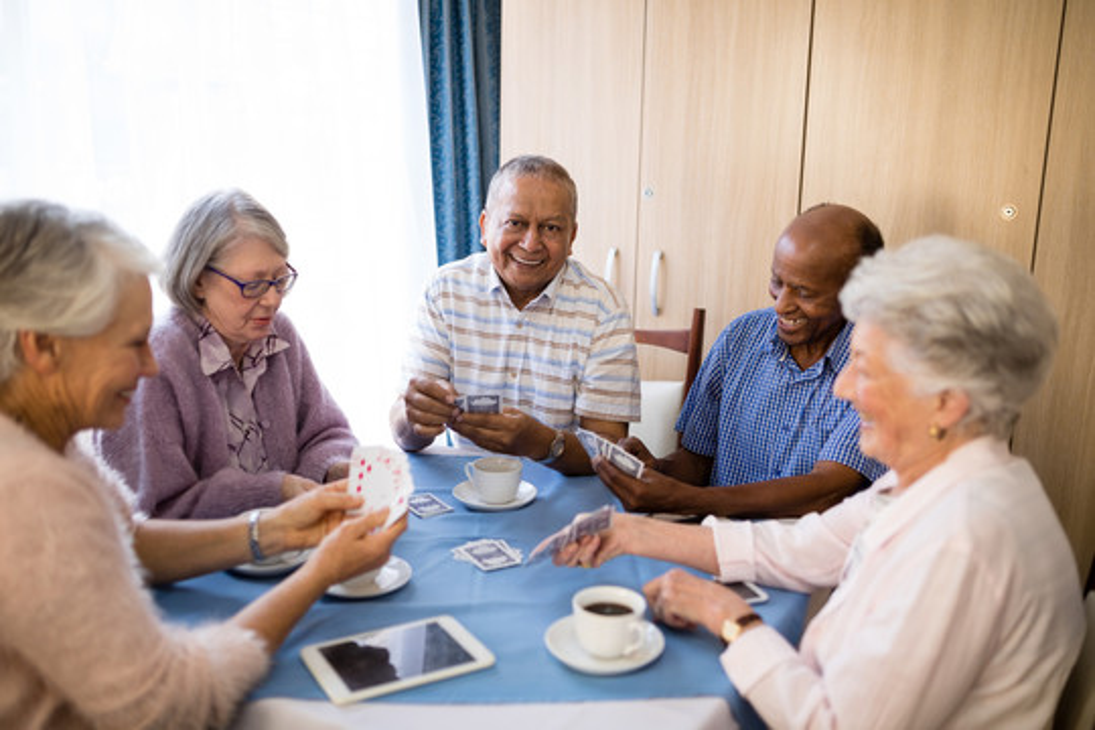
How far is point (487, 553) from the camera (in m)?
1.57
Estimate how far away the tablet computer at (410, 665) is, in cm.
121.4
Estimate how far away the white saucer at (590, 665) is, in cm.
123.7
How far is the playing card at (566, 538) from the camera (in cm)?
147.0
